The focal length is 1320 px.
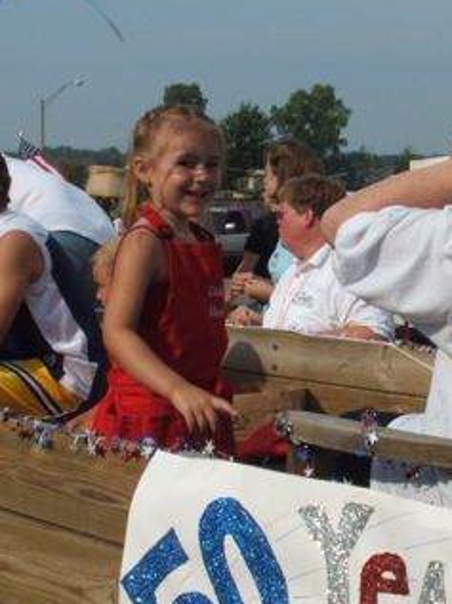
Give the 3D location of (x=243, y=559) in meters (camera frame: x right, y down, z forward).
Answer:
(0.02, 0.35, 1.78)

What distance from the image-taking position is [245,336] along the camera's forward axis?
4.75 metres

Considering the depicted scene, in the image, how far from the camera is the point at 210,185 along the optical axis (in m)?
3.37

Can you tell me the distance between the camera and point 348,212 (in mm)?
2357

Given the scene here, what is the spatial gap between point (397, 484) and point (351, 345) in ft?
6.49

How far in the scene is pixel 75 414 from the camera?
3.79 m

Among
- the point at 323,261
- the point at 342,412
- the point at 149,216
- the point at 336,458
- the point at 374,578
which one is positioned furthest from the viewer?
the point at 323,261

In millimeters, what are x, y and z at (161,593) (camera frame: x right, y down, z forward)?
(-93, 419, 1893)

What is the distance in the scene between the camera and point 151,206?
10.8ft

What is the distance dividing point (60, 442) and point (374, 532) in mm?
697

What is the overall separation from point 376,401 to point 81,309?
101cm

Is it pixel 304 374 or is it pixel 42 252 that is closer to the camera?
pixel 42 252

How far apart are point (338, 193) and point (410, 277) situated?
11.2 feet

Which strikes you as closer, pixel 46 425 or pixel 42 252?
pixel 46 425

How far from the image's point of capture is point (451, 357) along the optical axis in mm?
2258

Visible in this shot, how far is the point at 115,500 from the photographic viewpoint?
2.02m

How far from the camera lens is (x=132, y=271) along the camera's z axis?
313 centimetres

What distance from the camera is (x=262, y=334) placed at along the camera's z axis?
468 centimetres

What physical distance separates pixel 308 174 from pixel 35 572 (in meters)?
3.77

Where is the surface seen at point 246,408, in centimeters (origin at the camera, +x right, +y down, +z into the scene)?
(7, 33, 412)

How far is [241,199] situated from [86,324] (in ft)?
88.3

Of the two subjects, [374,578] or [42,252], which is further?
[42,252]

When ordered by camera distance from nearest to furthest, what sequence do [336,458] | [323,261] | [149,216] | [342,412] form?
[336,458], [149,216], [342,412], [323,261]
